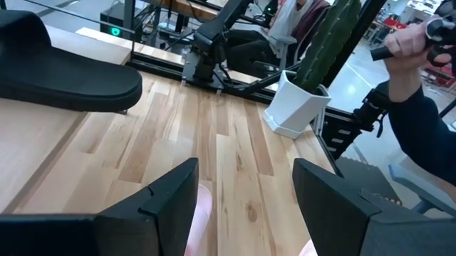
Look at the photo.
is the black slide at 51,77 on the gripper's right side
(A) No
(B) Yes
(A)
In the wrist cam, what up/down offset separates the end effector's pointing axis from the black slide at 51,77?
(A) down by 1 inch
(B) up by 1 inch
(B)
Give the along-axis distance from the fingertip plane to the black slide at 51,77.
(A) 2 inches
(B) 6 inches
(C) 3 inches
(B)
